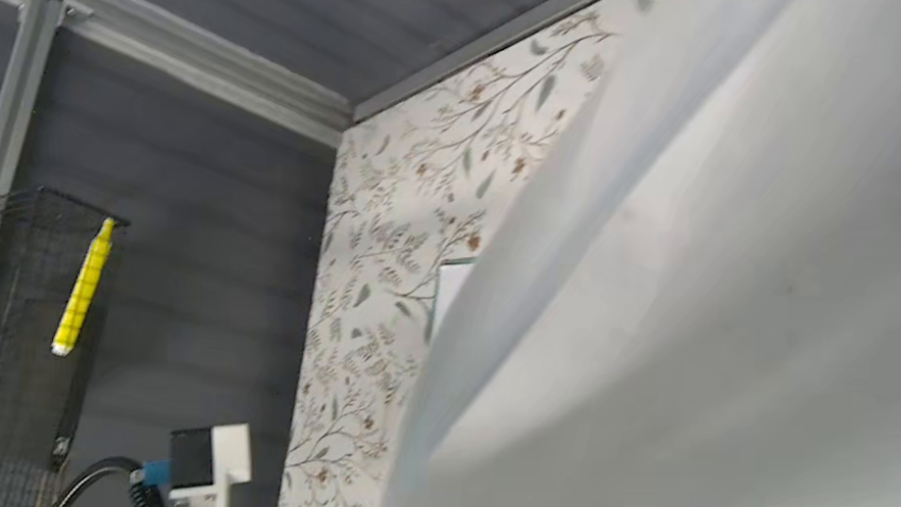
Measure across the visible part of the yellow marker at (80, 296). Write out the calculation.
Actual size: about 11.9 cm
Edge pixels: (59, 355), (110, 218)
Size in the image = sqrt((110 - 59)^2 + (355 - 218)^2) = 146 px
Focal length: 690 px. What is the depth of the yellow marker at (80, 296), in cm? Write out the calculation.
Distance = focal length * actual size / size in the image = 690 * 11.9 / 146 = 56.2 cm
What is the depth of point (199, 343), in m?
0.810
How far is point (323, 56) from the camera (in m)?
0.818
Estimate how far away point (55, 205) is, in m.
0.728
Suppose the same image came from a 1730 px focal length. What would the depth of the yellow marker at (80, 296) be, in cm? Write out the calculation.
Distance = focal length * actual size / size in the image = 1730 * 11.9 / 146 = 141.0 cm
